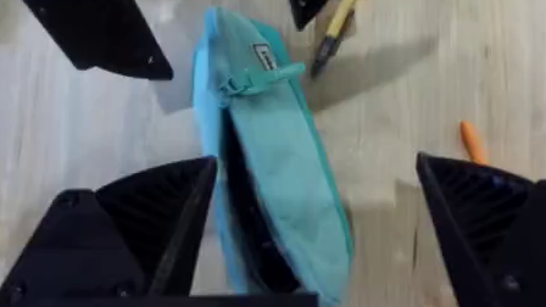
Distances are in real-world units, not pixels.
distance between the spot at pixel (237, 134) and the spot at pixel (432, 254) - 19.0 cm.
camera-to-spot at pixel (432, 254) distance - 35.7 cm.
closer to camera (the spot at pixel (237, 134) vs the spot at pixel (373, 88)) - The spot at pixel (237, 134).
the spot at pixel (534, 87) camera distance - 35.2 cm.
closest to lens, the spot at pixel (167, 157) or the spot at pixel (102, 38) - The spot at pixel (102, 38).
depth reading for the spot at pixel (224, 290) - 37.8 cm.
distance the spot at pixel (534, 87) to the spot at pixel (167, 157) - 31.4 cm.
